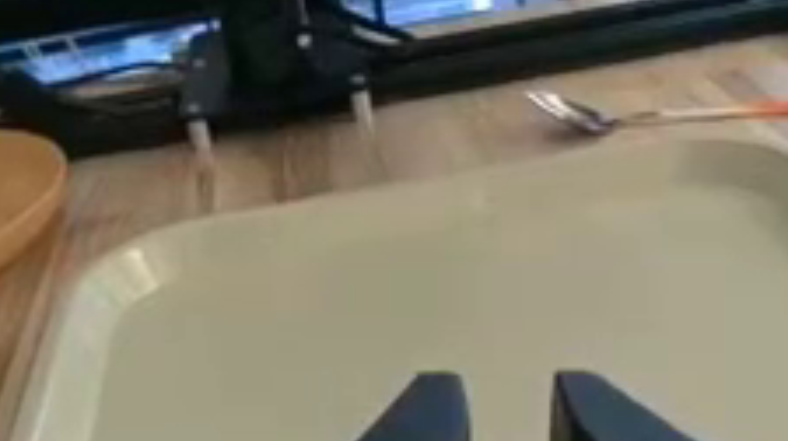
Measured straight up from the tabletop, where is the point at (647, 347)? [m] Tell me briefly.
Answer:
Its height is 0.000 meters.
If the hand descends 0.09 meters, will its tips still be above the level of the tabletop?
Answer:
Yes.
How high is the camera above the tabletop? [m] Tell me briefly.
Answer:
The camera is at 0.246 meters.
